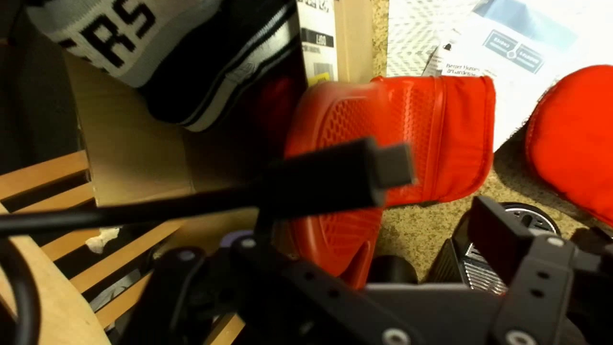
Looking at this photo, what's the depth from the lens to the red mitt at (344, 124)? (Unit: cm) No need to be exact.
21

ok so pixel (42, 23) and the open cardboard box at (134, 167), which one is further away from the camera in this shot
open cardboard box at (134, 167)

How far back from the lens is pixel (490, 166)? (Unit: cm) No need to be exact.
37

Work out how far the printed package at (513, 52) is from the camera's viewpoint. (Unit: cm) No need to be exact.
36

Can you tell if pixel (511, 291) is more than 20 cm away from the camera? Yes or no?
No.

